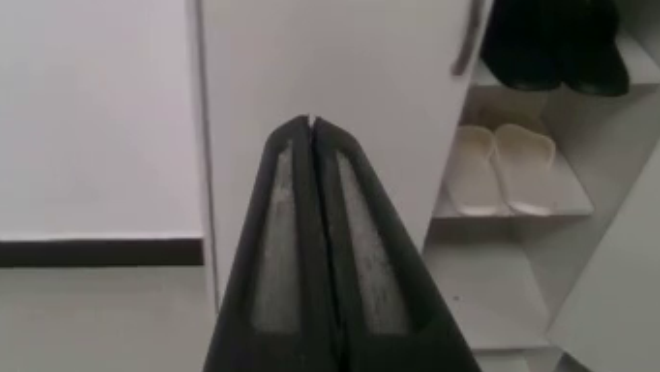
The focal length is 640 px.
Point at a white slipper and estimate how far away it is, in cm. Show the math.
Location: (525, 148)
Endpoints: (496, 169), (550, 169)
Apparent size = 550 − 496 = 54 px
Real size ≈ 8.3 cm
Distance = focal length × real size ÷ apparent size = 640 × 8.3 ÷ 54 = 98.4 cm
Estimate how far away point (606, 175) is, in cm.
87.0
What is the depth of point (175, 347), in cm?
116.8
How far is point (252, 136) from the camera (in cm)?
66.5
